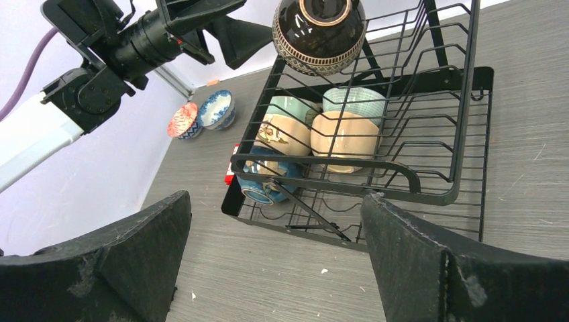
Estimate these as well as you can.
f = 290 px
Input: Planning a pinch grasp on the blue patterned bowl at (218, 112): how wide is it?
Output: 11.1 centimeters
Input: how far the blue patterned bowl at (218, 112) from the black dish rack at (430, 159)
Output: 55.3 centimeters
